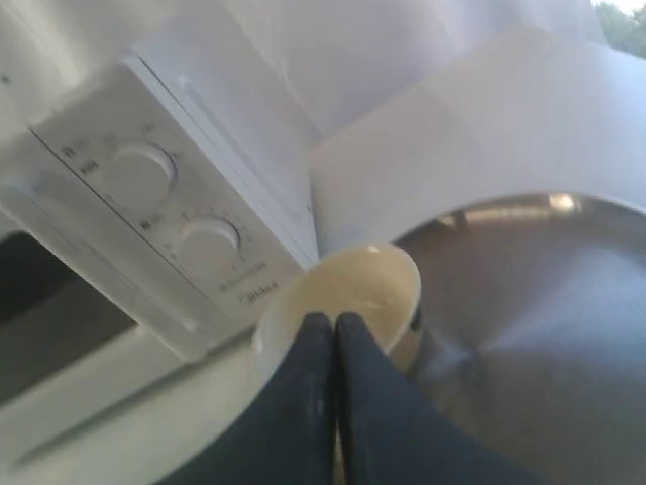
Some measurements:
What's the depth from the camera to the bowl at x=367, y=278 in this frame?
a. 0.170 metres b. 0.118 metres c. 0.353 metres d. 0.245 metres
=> c
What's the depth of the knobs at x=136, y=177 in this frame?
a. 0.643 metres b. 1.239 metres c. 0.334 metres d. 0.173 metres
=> c
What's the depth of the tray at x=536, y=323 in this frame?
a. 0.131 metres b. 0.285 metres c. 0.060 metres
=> b
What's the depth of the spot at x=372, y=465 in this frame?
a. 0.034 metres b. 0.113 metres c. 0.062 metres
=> c
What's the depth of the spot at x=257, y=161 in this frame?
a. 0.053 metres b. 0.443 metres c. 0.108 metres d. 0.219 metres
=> b
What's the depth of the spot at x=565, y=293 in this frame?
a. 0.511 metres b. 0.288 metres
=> b
